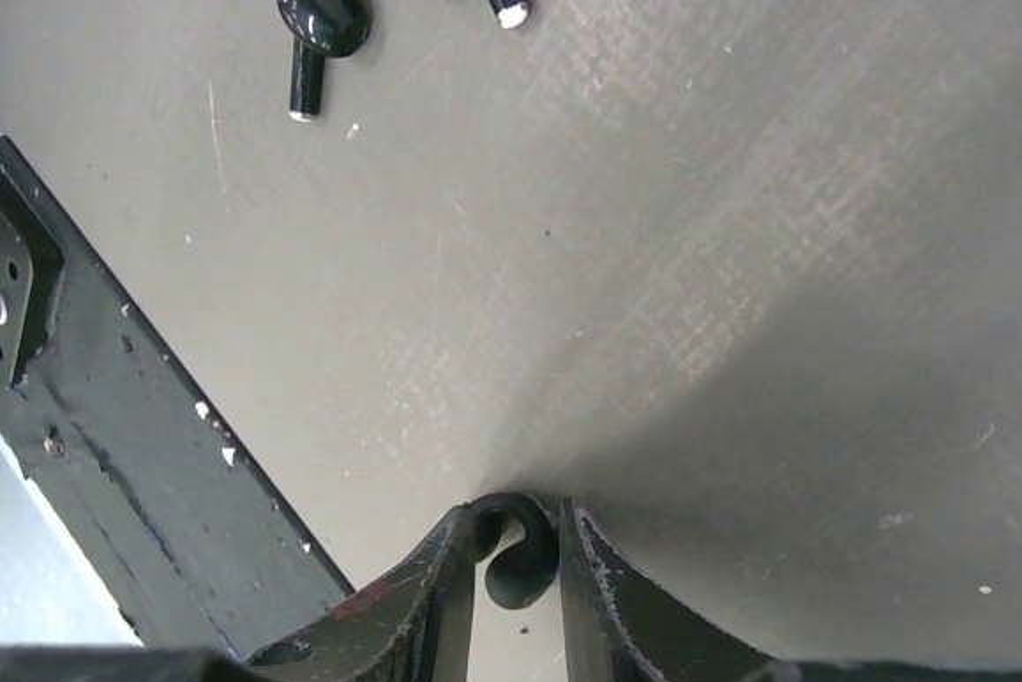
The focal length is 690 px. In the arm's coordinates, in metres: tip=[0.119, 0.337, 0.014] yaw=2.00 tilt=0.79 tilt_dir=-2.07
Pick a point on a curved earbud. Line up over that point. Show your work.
Curved earbud: pixel (519, 575)
Spot straight below the gripper: (529, 516)
Gap right in the image ≈ 0.000 m
Gap up in the image ≈ -0.012 m
Image right, in the arm's axes = (cos(yaw), sin(yaw)) = (cos(2.00), sin(2.00)) = (-0.416, 0.909)
Image up, in the arm's axes = (-sin(yaw), cos(yaw)) = (-0.909, -0.416)
Move = gap right × image right + gap up × image up = 0.000 × (-0.416, 0.909) + (-0.012) × (-0.909, -0.416) = (0.011, 0.005) m
Target = tip + move = (0.119, 0.337) + (0.011, 0.005) = (0.130, 0.342) m
Distance to move = √(0.011² + 0.005²) = 0.012 m
Lined up before the move (within 0.02 m)? 0.012 < 0.02, so yes
